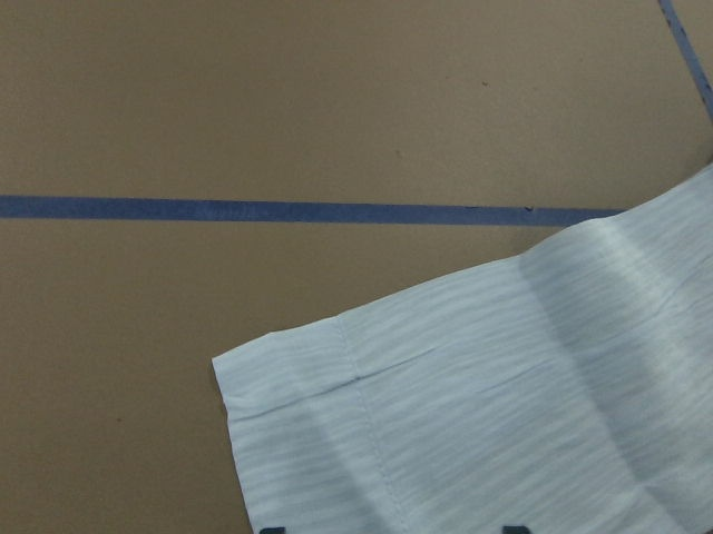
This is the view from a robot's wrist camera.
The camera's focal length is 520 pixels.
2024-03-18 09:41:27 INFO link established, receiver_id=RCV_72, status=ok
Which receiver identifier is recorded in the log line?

RCV_72

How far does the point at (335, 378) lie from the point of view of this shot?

19.3 cm

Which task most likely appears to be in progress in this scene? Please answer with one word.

Folding

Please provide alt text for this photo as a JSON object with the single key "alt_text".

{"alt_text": "A white piece of fabric with a ribbed texture lying on a brown surface marked with blue lines."}

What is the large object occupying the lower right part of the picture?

A white piece of fabric

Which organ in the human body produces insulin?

The pancreas

